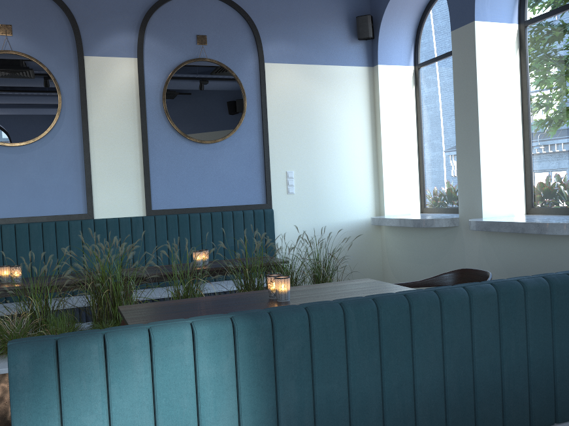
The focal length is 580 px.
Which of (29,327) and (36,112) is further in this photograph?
(36,112)

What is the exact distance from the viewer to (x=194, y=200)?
5.81 m

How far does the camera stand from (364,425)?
66.2 inches

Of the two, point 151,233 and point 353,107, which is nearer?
point 151,233

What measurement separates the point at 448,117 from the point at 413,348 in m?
4.78

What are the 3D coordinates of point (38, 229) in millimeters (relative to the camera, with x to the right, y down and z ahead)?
(-2211, 147, 5221)

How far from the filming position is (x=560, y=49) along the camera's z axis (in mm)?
4710

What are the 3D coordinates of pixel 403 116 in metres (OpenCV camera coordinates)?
(1.35, -1.09, 6.55)

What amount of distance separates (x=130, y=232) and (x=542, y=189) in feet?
12.3

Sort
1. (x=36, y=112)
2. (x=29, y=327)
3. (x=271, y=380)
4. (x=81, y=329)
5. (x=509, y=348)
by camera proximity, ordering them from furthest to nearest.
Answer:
(x=36, y=112)
(x=81, y=329)
(x=29, y=327)
(x=509, y=348)
(x=271, y=380)

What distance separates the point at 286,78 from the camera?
6152mm

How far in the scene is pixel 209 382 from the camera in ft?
4.97

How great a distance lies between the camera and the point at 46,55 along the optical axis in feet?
17.4

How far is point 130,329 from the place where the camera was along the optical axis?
1.47 meters

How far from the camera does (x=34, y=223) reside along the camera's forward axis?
5.22 m

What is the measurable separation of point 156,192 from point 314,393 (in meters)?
4.32

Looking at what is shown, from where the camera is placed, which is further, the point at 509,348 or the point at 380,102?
the point at 380,102

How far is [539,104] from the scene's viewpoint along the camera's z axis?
4945mm

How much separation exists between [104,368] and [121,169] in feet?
14.3

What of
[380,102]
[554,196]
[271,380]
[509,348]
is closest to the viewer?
[271,380]

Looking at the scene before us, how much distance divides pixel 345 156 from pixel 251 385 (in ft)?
16.5

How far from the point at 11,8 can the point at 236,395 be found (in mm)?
4911

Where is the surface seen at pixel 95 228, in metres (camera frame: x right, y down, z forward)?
(-1.76, 0.14, 5.40)
